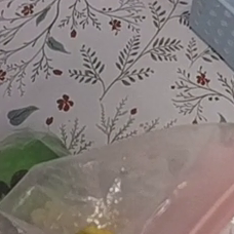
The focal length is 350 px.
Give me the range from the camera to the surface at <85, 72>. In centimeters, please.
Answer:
35.9 centimeters
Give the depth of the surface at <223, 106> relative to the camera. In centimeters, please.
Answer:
34.2 centimeters
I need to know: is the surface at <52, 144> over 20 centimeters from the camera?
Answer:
yes
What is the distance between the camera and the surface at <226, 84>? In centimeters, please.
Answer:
35.1 centimeters
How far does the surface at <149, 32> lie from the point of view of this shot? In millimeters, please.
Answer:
376 millimeters
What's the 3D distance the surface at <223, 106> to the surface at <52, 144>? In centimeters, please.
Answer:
17.2 centimeters
